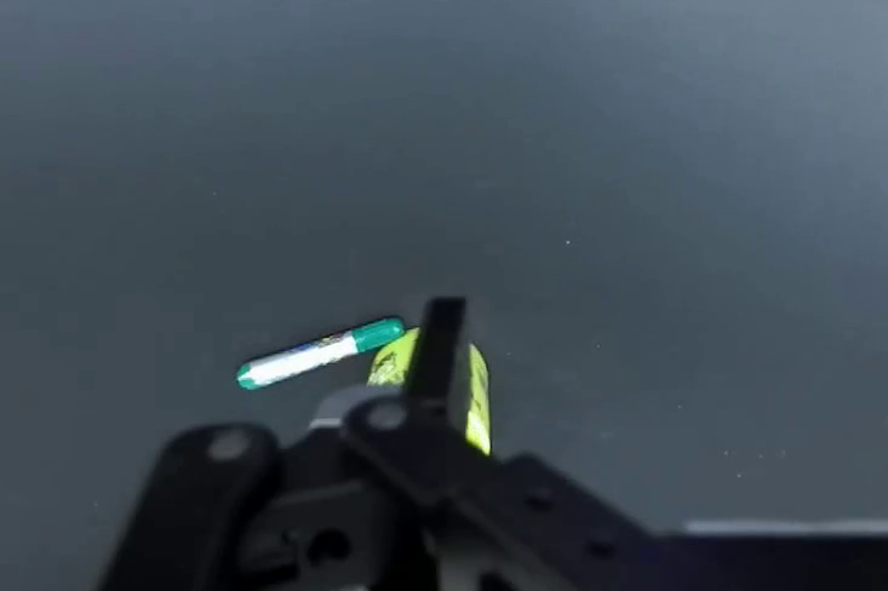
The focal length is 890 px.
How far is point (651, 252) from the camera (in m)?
0.62
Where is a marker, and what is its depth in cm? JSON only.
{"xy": [281, 366], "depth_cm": 61.5}
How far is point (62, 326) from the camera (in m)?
0.62
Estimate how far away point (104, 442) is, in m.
0.66
